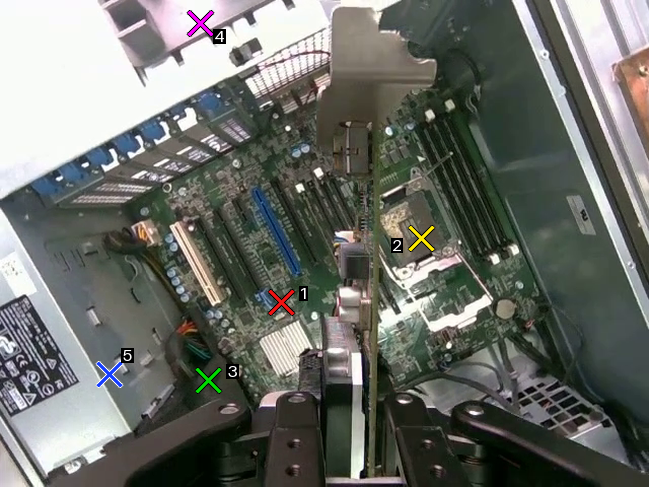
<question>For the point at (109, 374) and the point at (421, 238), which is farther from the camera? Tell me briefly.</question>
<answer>The point at (421, 238) sits farther back.</answer>
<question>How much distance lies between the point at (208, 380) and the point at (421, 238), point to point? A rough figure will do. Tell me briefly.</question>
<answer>Around 23 centimeters, point to point.</answer>
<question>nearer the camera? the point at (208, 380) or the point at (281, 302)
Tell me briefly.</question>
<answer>The point at (208, 380) is closest.</answer>
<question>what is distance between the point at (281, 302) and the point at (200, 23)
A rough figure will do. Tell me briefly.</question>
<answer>I get 28 centimeters.</answer>
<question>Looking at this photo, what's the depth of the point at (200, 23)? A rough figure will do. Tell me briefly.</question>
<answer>Depth: 38 centimeters.</answer>
